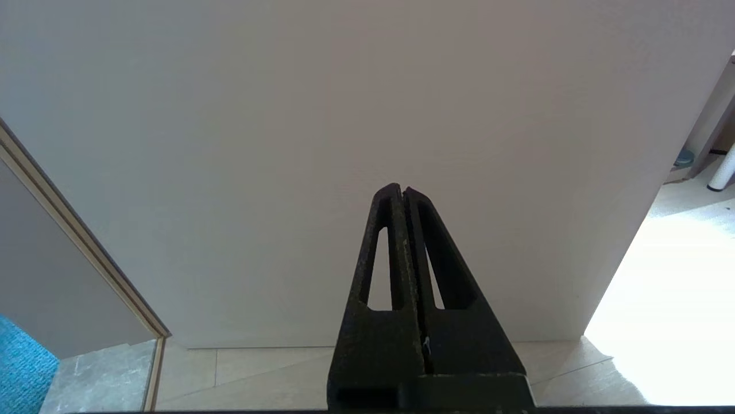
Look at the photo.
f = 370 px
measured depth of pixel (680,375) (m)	0.778
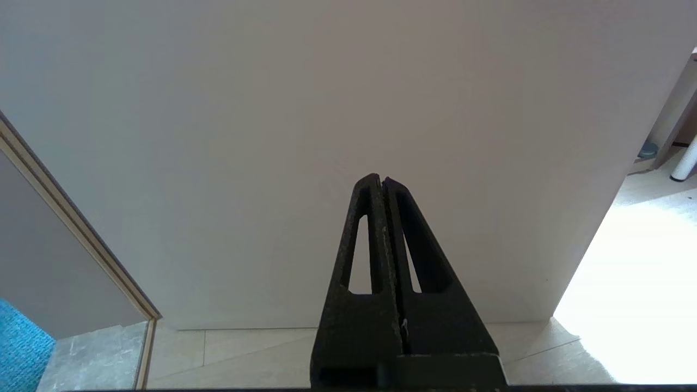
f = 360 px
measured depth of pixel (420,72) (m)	0.460
